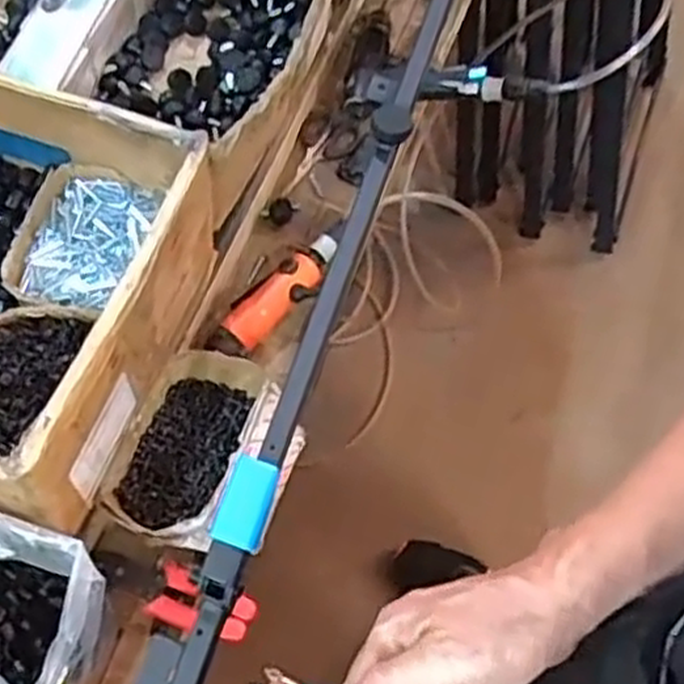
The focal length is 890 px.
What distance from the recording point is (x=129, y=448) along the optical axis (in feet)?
2.615

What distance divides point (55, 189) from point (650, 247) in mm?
1271

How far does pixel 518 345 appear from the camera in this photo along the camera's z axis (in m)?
1.736

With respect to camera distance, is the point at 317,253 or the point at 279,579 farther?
the point at 279,579

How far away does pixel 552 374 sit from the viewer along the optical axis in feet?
5.770

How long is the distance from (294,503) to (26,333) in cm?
76.3

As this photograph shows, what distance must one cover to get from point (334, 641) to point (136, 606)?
26.59 inches

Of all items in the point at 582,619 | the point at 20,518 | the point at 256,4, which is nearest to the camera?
the point at 582,619

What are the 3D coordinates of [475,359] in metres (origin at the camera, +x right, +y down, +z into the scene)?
(0.239, 0.032, 1.708)

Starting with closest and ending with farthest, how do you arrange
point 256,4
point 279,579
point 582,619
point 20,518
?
point 582,619 → point 20,518 → point 256,4 → point 279,579

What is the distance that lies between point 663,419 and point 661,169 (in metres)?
0.470

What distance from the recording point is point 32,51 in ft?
3.264

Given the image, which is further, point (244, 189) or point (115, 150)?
point (244, 189)

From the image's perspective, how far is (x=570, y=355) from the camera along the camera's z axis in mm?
1779

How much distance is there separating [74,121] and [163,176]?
0.097 m

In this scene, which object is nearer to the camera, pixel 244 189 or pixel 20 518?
pixel 20 518

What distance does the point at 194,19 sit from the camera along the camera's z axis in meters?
1.060

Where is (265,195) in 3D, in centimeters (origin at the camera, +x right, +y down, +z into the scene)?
(-8.7, -16.2, 98.8)

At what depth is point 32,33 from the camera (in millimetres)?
988

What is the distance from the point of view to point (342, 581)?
1.427 metres

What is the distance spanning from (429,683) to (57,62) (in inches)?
32.70

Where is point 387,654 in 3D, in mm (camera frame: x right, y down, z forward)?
(22, 166, 486)

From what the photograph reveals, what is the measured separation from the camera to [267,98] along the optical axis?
2.767 feet
